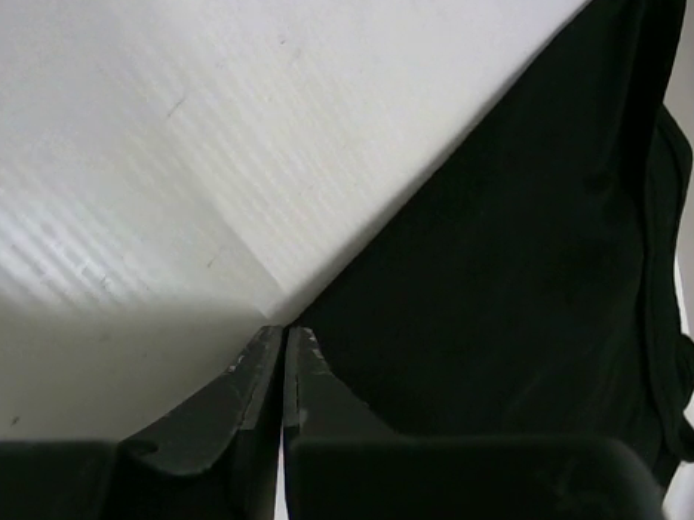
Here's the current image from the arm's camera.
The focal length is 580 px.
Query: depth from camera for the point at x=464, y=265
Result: 218 mm
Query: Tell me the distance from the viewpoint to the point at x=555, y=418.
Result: 294 mm
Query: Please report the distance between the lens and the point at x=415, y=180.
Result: 196 mm
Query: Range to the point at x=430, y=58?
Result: 195 mm
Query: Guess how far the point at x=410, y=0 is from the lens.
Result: 184 mm
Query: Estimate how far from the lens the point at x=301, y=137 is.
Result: 155 mm
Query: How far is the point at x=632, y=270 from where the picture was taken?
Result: 342 mm
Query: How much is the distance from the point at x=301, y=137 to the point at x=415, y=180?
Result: 54 mm
